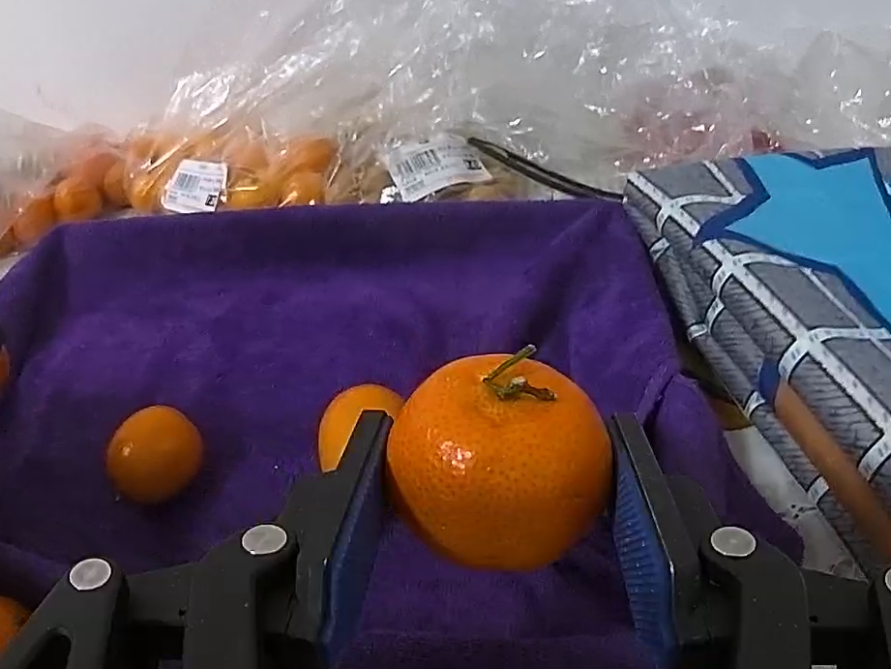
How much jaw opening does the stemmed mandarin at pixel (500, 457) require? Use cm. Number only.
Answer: 4.0
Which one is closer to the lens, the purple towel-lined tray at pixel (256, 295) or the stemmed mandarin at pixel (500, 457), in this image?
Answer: stemmed mandarin
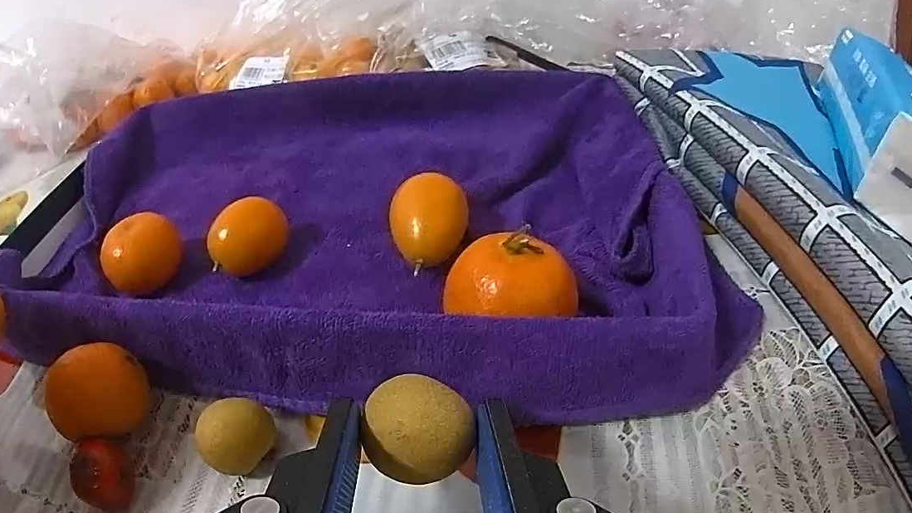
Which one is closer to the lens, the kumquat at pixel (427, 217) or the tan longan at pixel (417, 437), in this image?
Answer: tan longan
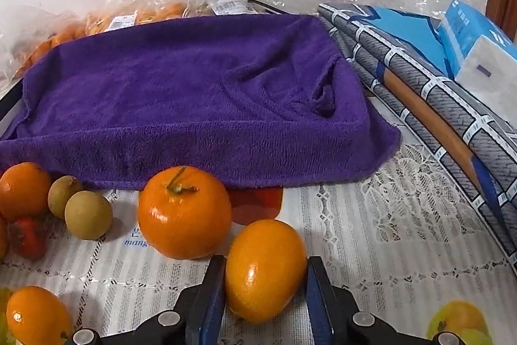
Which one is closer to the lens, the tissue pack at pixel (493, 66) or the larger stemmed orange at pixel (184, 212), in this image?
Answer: larger stemmed orange
